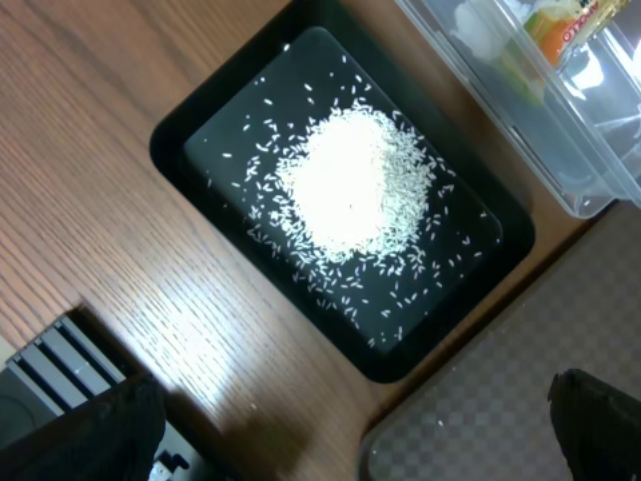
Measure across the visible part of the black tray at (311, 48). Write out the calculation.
Real size: about 29.4 cm
Opposite edges: (226, 64), (469, 311)
Size in the image = sqrt((469 - 226)^2 + (311 - 64)^2) = 346 px
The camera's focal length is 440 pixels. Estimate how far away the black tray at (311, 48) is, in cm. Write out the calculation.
Distance from the camera = focal length * real size / size in the image = 440 * 29.4 / 346 = 37.4 cm
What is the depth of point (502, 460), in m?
0.399
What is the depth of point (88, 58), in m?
0.346
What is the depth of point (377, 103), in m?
0.371
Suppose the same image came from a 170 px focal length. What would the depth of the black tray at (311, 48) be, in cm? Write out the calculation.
Distance from the camera = focal length * real size / size in the image = 170 * 29.4 / 346 = 14.4 cm
